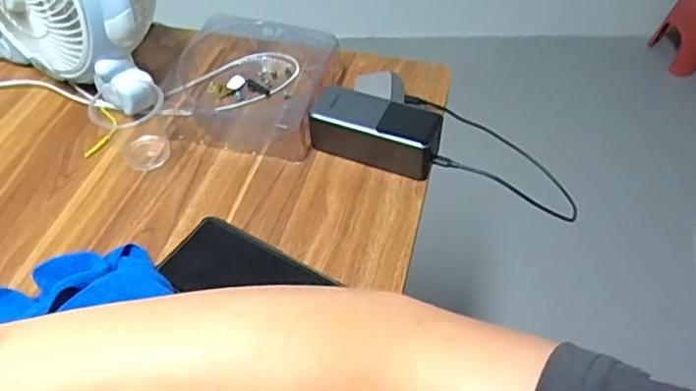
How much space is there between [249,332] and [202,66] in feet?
1.766

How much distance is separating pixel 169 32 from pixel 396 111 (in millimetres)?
388

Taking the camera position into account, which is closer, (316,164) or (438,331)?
(438,331)

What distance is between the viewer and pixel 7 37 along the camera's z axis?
654 millimetres

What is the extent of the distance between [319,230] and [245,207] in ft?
0.262

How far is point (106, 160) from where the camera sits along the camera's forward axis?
58.3cm

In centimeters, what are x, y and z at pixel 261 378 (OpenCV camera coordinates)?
(-3.1, 6.5, 19.5)

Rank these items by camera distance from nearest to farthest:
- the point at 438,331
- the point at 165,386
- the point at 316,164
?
the point at 165,386 → the point at 438,331 → the point at 316,164

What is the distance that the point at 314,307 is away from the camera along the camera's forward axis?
0.703ft

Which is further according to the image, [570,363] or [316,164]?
[316,164]

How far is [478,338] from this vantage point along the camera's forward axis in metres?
0.212

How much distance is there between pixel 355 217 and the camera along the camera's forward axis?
0.532 m

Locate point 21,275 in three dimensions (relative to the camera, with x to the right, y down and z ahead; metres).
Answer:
(-0.291, 0.071, 0.489)

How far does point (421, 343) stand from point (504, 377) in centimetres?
3.2

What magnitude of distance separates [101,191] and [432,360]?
18.03 inches

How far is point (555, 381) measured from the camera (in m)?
0.196

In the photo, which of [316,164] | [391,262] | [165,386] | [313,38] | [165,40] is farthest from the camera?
[165,40]

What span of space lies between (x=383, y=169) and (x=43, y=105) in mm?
412

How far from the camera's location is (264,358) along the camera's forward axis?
19.7 cm

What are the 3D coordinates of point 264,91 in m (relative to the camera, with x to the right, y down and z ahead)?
(-0.099, -0.123, 0.652)

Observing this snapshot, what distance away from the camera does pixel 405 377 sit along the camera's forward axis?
20.1 centimetres

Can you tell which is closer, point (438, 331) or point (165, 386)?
point (165, 386)

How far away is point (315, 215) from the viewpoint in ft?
1.750
